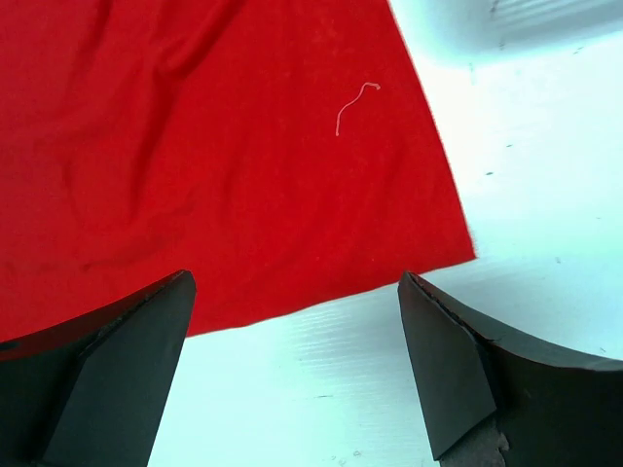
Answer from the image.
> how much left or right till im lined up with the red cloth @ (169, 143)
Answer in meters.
For the red cloth @ (169, 143): 0.112m to the left.
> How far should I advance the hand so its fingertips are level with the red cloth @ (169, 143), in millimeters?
That'd be 178mm.
